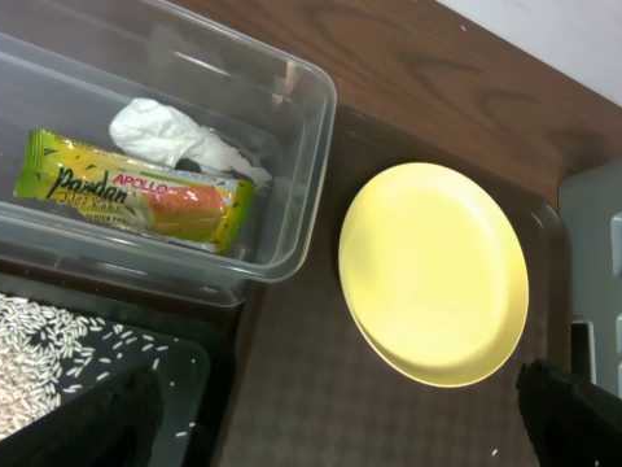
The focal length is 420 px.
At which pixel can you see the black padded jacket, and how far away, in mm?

not in the image

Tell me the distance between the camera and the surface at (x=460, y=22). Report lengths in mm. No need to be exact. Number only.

470

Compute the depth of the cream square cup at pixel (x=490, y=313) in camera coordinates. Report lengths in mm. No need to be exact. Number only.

no cream square cup in this image

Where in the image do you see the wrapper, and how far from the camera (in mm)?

(x=132, y=192), 277 mm

